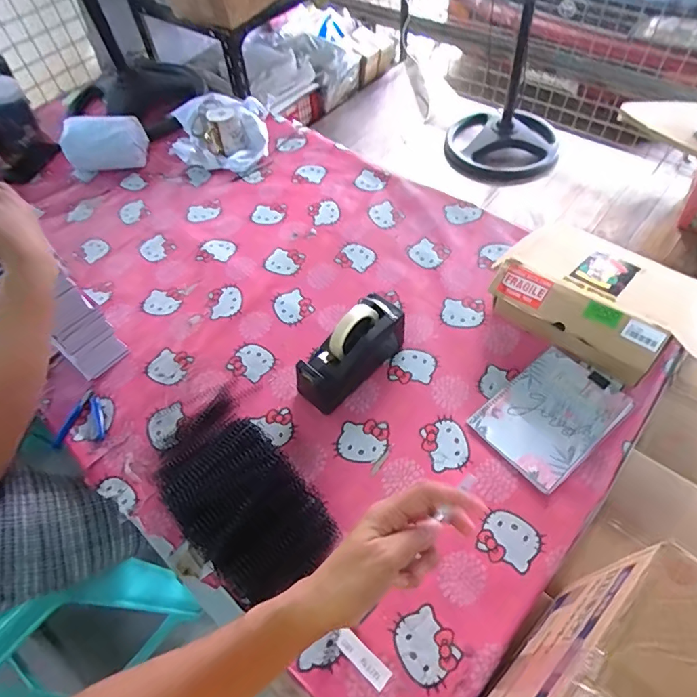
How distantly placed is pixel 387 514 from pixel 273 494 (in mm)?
345

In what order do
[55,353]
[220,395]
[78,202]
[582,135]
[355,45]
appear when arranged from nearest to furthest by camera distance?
[220,395] < [55,353] < [78,202] < [582,135] < [355,45]

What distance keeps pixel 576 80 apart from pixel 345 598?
7.204ft

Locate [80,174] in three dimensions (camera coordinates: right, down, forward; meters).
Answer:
(-0.750, -0.486, 1.319)

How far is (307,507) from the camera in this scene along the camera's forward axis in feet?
2.213

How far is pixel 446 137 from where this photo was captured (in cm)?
204.3

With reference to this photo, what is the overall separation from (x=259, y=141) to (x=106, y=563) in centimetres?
110.2

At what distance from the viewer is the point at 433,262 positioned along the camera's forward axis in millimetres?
1006

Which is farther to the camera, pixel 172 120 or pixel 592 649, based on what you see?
pixel 172 120

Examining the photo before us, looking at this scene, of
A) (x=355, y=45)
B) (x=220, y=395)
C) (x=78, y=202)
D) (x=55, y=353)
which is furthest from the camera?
(x=355, y=45)

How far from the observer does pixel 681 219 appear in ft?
5.182

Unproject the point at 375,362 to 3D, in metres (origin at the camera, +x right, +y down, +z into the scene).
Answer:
(0.046, 0.024, 0.799)

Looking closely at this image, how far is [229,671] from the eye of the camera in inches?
12.63

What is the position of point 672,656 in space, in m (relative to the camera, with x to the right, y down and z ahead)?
(0.249, 0.236, 0.354)

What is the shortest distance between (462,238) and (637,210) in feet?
3.411

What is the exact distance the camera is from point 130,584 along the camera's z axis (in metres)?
1.114

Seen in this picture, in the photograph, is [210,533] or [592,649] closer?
[592,649]

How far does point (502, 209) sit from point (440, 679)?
1586 mm

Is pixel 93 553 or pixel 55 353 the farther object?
pixel 55 353

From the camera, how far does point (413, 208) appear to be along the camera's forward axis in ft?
3.705

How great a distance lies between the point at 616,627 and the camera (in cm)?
36.9

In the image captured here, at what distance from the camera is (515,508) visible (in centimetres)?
69.3

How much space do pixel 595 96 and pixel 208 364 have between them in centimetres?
191.1
